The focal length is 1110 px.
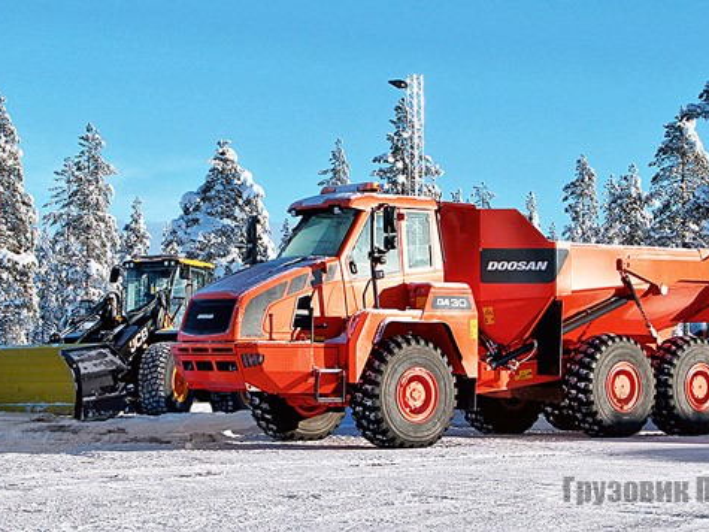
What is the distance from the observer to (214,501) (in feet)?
25.9

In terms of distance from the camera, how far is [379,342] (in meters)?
11.9

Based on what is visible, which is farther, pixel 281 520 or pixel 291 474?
pixel 291 474

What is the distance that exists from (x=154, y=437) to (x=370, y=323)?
3.60 metres

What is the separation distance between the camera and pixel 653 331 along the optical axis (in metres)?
14.6

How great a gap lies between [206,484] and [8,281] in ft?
129

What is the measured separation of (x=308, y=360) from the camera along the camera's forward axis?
455 inches

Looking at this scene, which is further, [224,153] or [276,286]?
[224,153]

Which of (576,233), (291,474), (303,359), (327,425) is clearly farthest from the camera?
(576,233)

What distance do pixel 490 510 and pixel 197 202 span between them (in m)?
38.4

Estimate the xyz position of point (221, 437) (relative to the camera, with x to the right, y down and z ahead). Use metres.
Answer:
(-1.66, 2.13, 13.79)

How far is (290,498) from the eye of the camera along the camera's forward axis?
7976 mm

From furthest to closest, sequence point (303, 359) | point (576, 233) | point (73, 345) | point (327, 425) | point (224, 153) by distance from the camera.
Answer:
point (576, 233) > point (224, 153) > point (73, 345) > point (327, 425) > point (303, 359)

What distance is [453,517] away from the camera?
23.1 feet

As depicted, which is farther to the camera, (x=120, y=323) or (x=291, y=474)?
(x=120, y=323)

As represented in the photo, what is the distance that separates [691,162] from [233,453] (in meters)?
41.8

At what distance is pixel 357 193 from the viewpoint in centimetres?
1272

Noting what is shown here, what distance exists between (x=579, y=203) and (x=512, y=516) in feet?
235

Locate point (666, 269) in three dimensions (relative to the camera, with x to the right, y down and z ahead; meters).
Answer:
(4.15, 0.05, 14.70)

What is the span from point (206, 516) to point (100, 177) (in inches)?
2203

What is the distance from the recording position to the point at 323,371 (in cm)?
1156

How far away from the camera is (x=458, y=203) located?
13.4 m

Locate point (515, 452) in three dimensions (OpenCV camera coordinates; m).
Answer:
(1.69, 1.95, 11.61)
